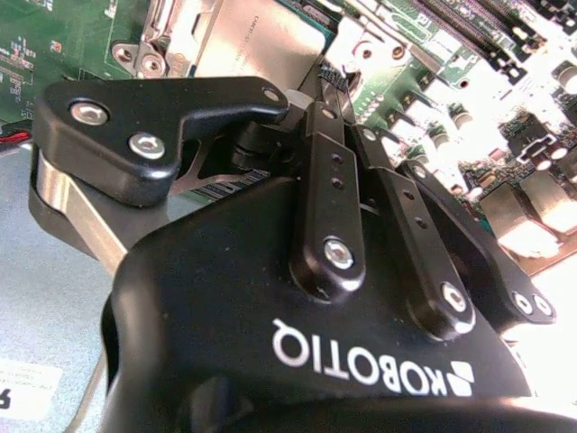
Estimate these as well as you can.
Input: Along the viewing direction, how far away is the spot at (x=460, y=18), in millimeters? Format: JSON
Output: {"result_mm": 127}
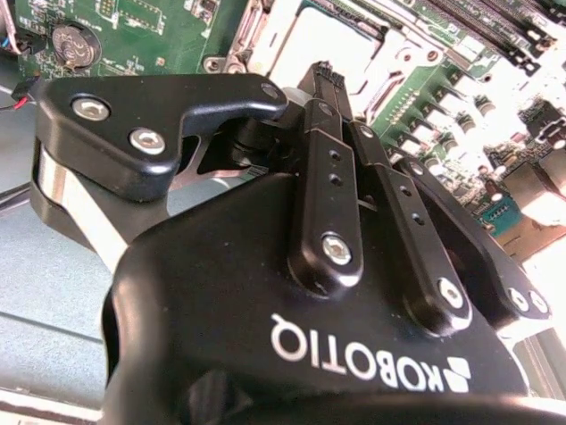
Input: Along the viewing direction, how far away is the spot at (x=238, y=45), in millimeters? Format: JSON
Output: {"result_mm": 169}
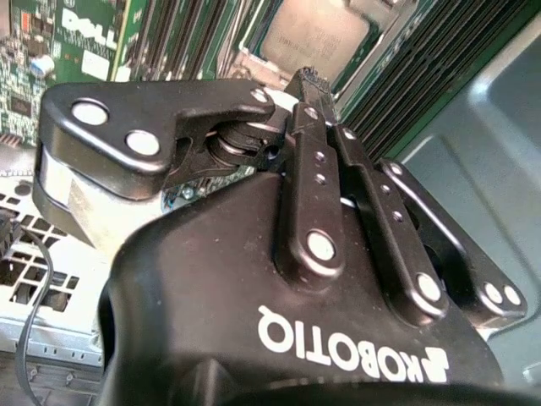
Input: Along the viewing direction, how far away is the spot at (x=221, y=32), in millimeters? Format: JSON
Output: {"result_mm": 165}
